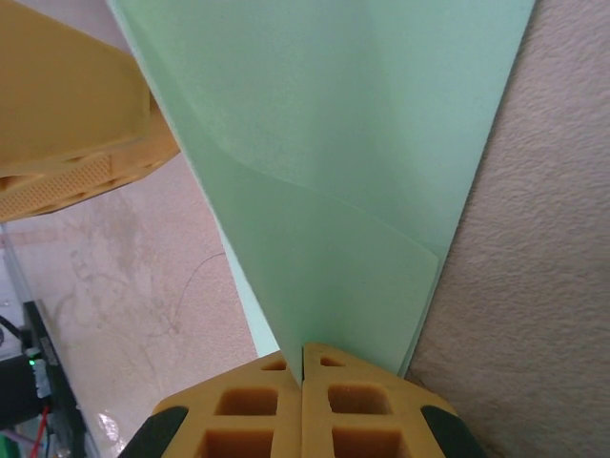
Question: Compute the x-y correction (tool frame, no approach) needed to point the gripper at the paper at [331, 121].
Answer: 0.5 centimetres to the right, then 5.6 centimetres up

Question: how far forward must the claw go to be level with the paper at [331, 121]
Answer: approximately 1.5 centimetres

